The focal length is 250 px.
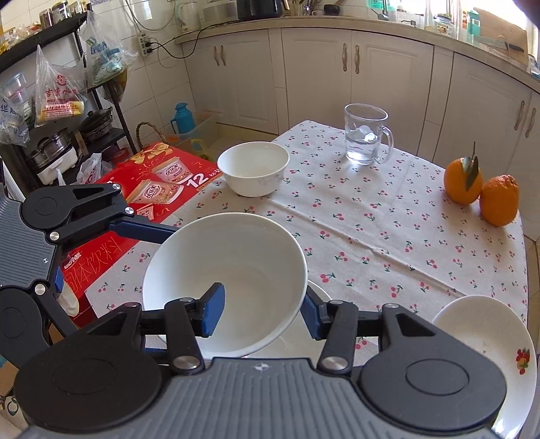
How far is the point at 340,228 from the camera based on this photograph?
1.088 feet

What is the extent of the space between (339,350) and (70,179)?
1263 millimetres

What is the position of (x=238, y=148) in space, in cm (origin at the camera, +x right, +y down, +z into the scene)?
(-3.8, -14.0, 40.6)

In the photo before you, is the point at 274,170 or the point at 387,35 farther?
the point at 387,35

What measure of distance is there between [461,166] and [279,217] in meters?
0.314

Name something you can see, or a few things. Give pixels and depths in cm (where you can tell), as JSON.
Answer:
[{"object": "small bowl", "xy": [253, 172]}, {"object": "plate", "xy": [486, 341]}, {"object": "table", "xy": [388, 236], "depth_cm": 31.2}, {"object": "red carton", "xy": [149, 199], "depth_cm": 46.8}, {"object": "glass mug", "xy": [366, 135]}]

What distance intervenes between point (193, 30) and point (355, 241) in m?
1.793

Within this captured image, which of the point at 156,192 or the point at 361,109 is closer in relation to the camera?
the point at 361,109

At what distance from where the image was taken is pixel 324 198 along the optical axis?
0.376 m

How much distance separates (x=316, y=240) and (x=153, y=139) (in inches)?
63.71

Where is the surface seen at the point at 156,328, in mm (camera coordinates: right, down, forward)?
(-40, 37, 86)

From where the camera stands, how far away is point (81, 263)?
370 millimetres

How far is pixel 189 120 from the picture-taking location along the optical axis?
59.23 inches

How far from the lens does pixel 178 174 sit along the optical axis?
51.3 centimetres

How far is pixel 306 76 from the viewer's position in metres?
1.083

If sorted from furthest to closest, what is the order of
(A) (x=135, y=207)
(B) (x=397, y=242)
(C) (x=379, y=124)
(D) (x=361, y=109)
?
(A) (x=135, y=207)
(D) (x=361, y=109)
(C) (x=379, y=124)
(B) (x=397, y=242)

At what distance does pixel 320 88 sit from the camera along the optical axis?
1087mm

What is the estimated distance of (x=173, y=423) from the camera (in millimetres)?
37
